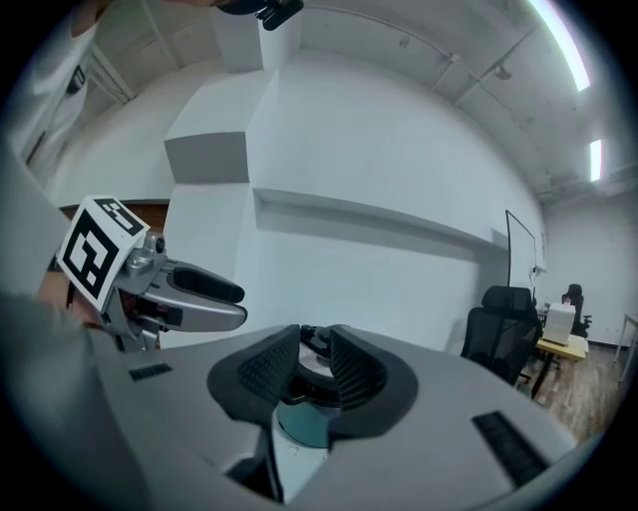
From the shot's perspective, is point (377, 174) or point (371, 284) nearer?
point (377, 174)

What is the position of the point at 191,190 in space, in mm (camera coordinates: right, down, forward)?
(-555, -271, 519)

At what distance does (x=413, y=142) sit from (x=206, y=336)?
1.489 metres

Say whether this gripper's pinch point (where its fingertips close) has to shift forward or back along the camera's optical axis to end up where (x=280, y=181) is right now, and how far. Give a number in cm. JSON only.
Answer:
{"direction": "forward", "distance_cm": 48.7}

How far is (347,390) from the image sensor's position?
7.9cm

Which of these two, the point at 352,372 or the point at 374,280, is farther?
the point at 374,280

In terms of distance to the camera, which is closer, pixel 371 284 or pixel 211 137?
pixel 211 137

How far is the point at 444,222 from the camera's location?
698 millimetres

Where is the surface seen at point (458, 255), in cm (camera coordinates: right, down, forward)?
(104.6, 3.1, 88.8)

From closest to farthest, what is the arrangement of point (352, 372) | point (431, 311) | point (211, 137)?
point (352, 372) < point (211, 137) < point (431, 311)

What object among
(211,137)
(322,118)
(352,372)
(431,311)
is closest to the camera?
(352,372)

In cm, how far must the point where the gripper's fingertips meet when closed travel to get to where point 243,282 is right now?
59.7

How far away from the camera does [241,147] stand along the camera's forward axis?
44.9 cm

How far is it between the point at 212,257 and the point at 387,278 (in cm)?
85.4

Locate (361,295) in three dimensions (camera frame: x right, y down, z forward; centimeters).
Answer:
(23.0, 23.5, 76.9)

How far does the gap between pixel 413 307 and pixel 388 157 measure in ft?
2.890

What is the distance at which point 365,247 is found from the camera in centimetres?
79.2

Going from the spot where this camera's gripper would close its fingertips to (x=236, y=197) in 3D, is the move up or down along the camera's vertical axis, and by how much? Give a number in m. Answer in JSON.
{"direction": "up", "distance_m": 0.273}

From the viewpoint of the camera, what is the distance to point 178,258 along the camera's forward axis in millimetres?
495

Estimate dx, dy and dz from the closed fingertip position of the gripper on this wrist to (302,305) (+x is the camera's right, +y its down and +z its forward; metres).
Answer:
(-0.072, 0.217, 0.618)

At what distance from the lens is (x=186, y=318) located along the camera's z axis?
0.101 m

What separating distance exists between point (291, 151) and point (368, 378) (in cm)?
77.4

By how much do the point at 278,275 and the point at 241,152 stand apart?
559 millimetres

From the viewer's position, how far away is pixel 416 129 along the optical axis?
0.740 meters

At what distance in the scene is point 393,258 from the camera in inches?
31.84

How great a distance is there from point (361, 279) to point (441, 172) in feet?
2.811

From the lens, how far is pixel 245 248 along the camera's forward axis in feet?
1.992
